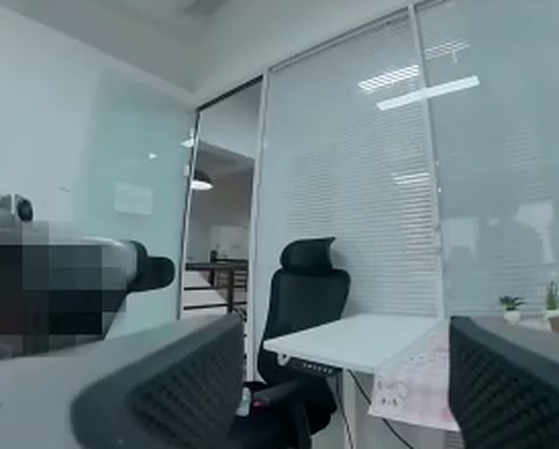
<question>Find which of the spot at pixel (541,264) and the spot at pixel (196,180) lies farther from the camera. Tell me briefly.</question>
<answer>My answer is the spot at pixel (196,180).</answer>
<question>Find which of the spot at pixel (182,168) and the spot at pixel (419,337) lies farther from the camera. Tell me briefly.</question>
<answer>My answer is the spot at pixel (182,168).</answer>
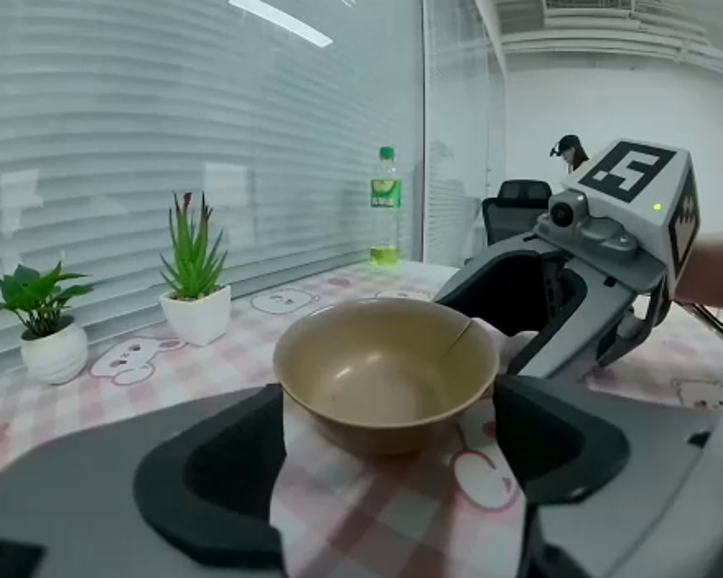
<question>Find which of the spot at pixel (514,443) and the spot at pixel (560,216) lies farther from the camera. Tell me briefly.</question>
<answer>My answer is the spot at pixel (560,216).</answer>
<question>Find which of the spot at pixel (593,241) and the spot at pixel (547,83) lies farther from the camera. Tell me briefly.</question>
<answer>My answer is the spot at pixel (547,83).</answer>
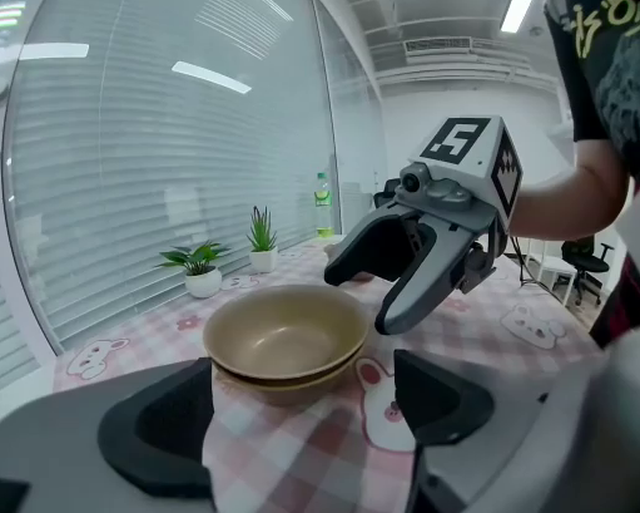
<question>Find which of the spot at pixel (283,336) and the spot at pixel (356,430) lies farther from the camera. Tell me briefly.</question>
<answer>My answer is the spot at pixel (283,336).</answer>
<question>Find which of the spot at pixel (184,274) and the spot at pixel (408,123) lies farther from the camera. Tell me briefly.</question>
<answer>My answer is the spot at pixel (408,123).</answer>
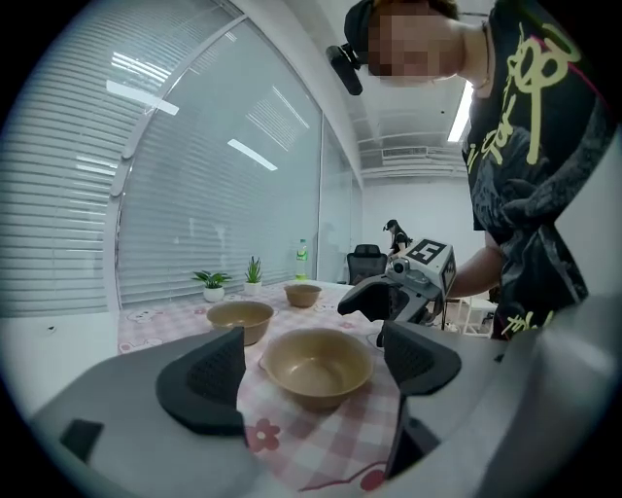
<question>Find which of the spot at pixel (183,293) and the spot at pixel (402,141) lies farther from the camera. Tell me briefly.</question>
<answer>My answer is the spot at pixel (402,141).</answer>
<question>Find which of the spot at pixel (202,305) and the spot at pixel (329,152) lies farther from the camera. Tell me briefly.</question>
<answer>My answer is the spot at pixel (329,152).</answer>
